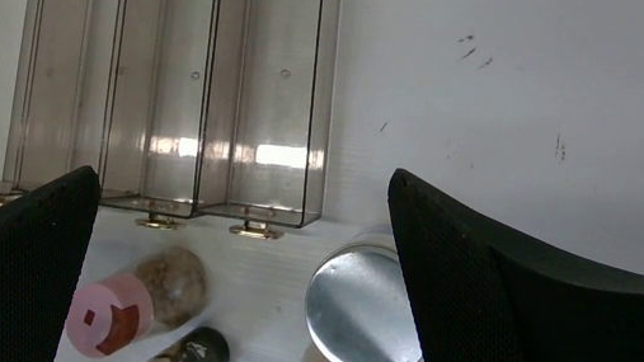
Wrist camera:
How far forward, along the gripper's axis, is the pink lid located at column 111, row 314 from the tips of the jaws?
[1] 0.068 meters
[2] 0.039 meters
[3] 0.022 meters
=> [3] 0.022 meters
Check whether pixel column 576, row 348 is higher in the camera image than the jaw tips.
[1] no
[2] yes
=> [1] no
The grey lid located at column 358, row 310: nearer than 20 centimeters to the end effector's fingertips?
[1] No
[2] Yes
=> [2] Yes
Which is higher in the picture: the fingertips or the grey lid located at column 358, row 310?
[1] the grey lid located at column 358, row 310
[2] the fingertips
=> [2] the fingertips
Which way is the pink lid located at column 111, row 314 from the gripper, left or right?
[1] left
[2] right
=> [1] left
